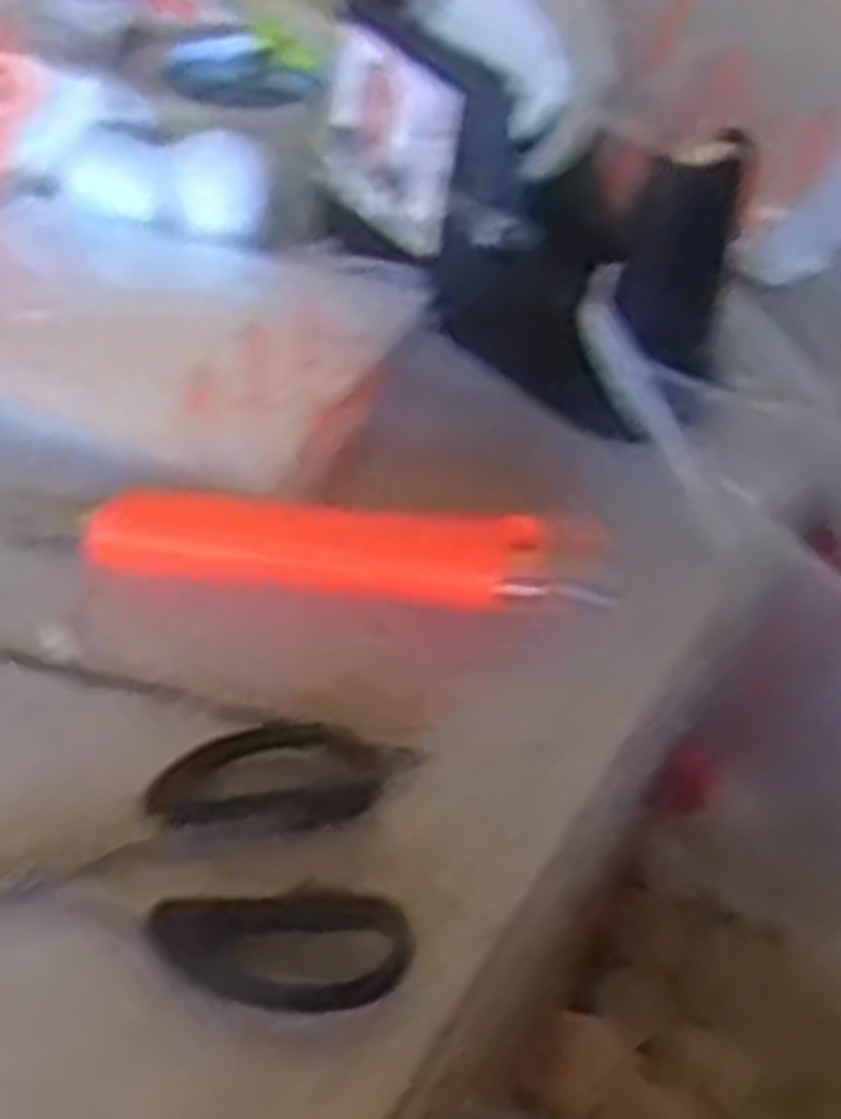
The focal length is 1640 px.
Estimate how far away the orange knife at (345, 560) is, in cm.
49.1
